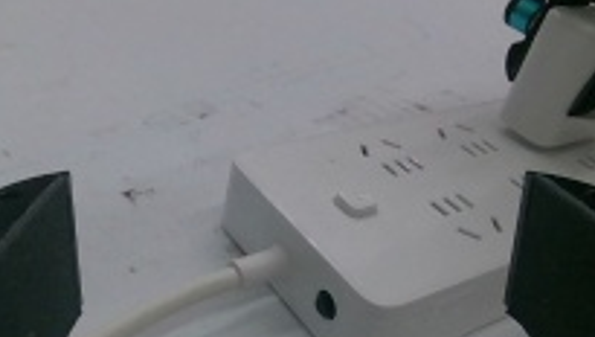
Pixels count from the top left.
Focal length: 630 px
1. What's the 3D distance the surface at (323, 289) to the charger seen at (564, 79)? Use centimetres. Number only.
13.5
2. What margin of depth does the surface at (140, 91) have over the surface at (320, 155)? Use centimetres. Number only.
8.2
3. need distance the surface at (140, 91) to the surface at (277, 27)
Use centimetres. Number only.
13.7
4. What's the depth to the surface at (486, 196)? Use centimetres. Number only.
23.2
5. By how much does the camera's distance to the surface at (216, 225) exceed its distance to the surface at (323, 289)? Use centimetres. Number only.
4.9
